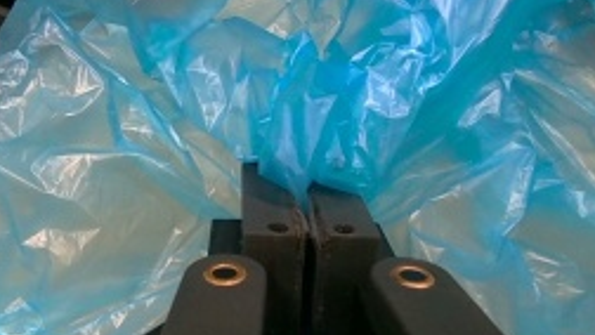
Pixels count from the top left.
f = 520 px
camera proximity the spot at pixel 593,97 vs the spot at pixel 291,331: The spot at pixel 291,331.
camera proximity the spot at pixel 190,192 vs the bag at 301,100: The bag at 301,100.
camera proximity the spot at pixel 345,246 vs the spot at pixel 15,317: The spot at pixel 345,246.
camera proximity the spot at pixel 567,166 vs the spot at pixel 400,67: The spot at pixel 400,67.
